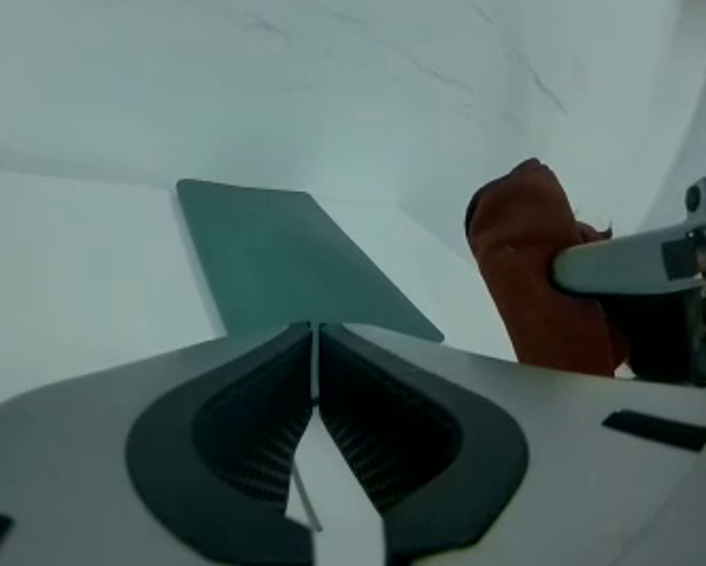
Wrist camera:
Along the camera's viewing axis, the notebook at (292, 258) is 26.5 cm out.
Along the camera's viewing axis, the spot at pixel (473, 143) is 52.0 cm out.
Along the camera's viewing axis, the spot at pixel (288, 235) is 28.7 cm out.
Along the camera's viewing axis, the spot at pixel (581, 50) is 56.7 cm out.
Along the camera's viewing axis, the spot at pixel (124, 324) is 16.1 cm out.
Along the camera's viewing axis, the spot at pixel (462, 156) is 52.6 cm out.
